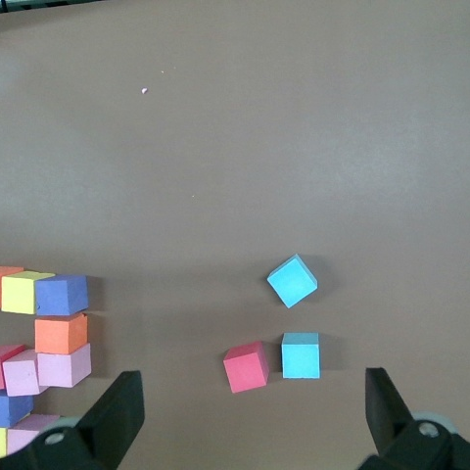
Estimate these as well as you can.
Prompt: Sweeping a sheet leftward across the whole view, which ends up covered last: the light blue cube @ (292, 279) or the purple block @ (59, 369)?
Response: The purple block.

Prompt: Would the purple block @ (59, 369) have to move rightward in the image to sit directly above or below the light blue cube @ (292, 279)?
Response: Yes.

